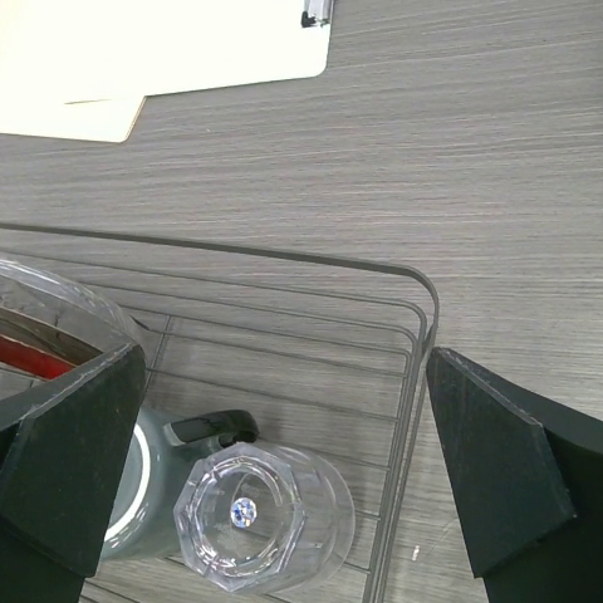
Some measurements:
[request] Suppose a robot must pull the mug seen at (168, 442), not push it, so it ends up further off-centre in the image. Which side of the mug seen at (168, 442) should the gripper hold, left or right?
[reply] Left
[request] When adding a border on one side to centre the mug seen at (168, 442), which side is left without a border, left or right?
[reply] Right
